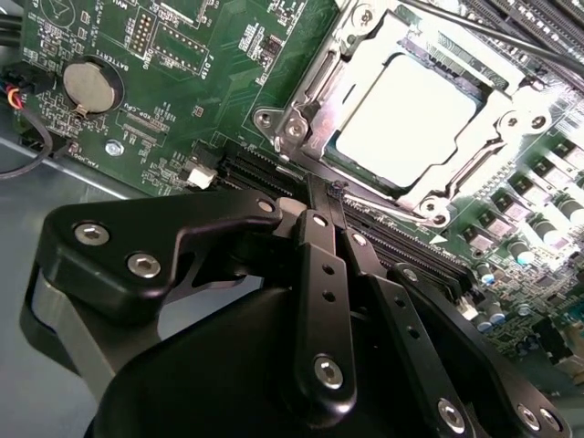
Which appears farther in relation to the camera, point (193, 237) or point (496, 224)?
point (496, 224)

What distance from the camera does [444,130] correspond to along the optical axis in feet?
0.459

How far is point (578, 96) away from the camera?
0.447 ft

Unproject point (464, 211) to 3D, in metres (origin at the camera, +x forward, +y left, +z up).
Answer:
(0.168, -0.082, 0.003)

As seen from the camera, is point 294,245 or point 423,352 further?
point 294,245

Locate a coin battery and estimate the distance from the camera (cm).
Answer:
[91,83], 13.9 cm

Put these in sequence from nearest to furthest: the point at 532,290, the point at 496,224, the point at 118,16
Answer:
the point at 118,16 < the point at 496,224 < the point at 532,290

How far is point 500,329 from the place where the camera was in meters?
0.214

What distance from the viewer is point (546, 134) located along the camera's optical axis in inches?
5.73

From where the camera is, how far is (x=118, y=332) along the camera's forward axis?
0.067m

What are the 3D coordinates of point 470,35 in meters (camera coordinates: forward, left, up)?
(0.125, -0.063, 0.064)

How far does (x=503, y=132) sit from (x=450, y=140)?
0.020 meters

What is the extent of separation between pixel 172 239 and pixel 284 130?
0.082m

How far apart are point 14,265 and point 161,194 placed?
4.03 inches

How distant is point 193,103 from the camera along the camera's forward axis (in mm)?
148

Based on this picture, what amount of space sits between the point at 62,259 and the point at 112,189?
0.113m

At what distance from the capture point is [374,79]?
5.15 inches

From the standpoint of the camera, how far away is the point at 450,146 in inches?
5.68

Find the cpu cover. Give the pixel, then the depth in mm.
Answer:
[315,88], 134 mm
